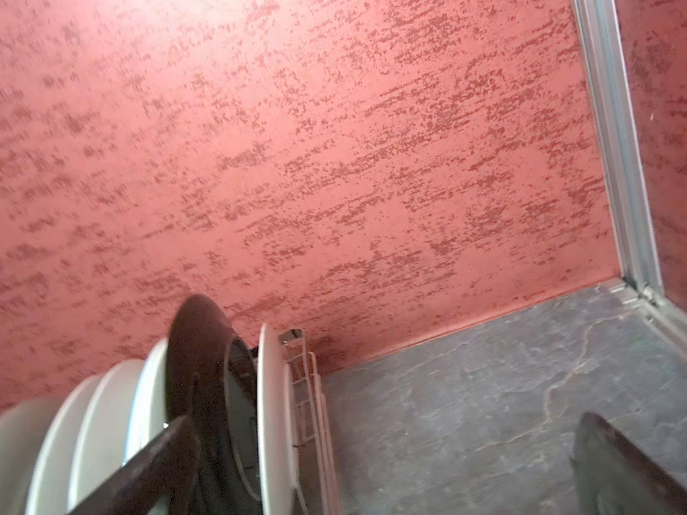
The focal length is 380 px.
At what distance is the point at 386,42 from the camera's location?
1.467ft

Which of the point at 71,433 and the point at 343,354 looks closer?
the point at 71,433

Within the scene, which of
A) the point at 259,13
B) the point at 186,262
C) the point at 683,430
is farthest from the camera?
the point at 186,262

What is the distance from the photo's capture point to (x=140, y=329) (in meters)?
0.636

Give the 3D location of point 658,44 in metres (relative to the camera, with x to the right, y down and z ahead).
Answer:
(0.315, -0.199, 0.338)

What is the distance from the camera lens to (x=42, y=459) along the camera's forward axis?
310 mm

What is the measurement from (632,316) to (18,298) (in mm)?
853

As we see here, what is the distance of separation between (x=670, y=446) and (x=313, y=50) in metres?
0.513

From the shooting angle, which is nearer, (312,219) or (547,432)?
(547,432)

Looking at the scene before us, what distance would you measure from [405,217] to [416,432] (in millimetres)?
250

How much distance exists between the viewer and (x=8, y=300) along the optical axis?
0.640 metres

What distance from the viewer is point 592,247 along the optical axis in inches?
20.39

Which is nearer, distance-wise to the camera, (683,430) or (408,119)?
(683,430)

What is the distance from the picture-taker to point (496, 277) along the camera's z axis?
0.547 m

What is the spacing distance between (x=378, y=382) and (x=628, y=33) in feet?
1.622

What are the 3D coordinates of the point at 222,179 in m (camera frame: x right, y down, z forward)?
(-0.161, -0.101, 0.530)

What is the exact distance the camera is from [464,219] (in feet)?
1.701

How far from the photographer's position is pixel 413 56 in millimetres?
450

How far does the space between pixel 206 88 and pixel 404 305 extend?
0.385 m

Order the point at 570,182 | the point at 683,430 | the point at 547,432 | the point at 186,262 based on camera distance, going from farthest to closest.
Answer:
the point at 186,262 → the point at 570,182 → the point at 547,432 → the point at 683,430

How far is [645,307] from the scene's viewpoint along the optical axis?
0.459 meters

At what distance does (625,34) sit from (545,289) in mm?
323

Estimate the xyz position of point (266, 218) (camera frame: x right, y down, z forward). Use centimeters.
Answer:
(-10.4, -5.3, 54.4)
